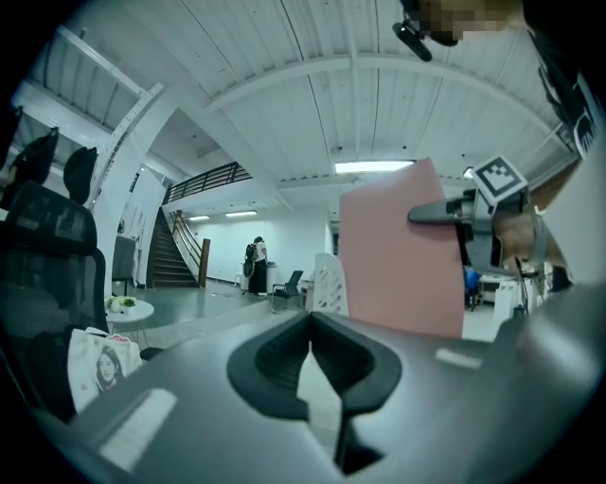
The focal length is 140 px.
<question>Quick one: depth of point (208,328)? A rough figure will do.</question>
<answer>~1.51m.</answer>
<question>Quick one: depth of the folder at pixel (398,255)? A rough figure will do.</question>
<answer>~0.21m.</answer>
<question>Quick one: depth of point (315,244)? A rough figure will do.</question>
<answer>~3.69m.</answer>
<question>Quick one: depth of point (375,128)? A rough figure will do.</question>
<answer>~1.51m.</answer>
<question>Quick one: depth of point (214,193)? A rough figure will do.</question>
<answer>~3.60m.</answer>
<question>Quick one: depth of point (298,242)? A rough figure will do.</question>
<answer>~3.78m.</answer>
